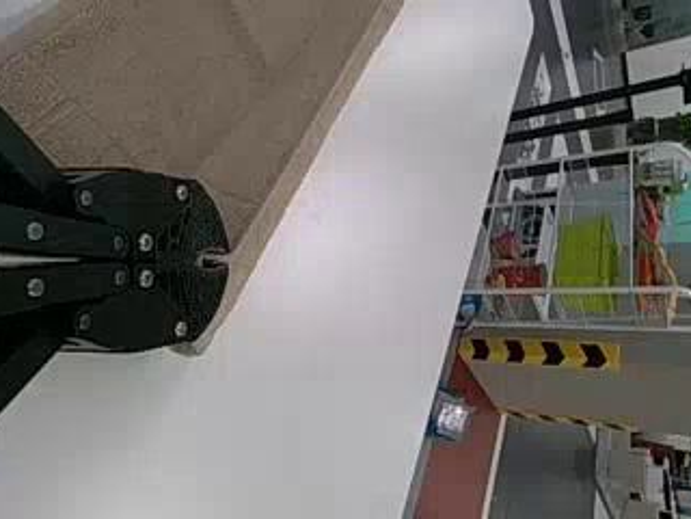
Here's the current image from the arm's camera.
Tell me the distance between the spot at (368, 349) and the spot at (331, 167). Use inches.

7.3 in

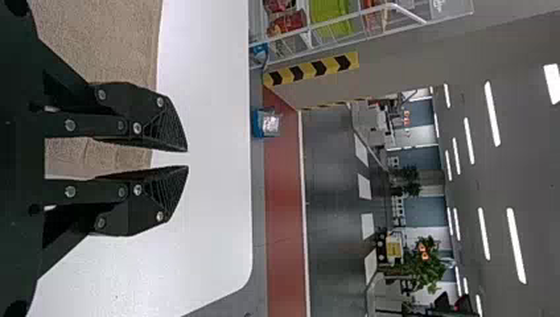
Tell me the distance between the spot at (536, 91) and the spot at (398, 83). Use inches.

104.7 in

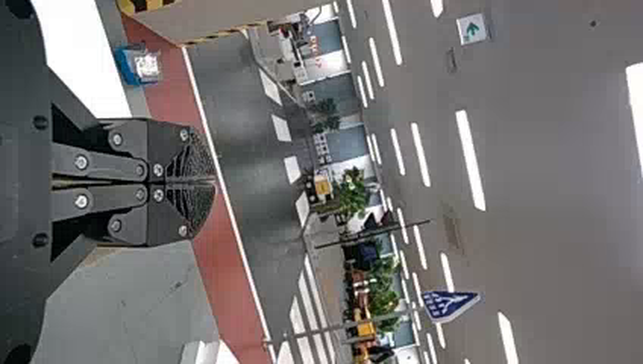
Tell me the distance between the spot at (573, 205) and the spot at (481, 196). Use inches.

65.3 in

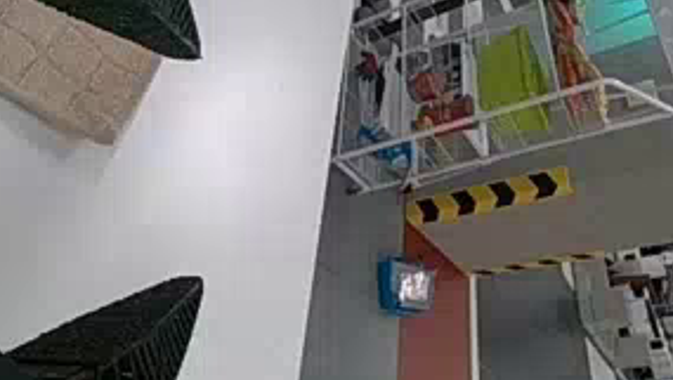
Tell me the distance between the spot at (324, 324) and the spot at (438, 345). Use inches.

38.8 in

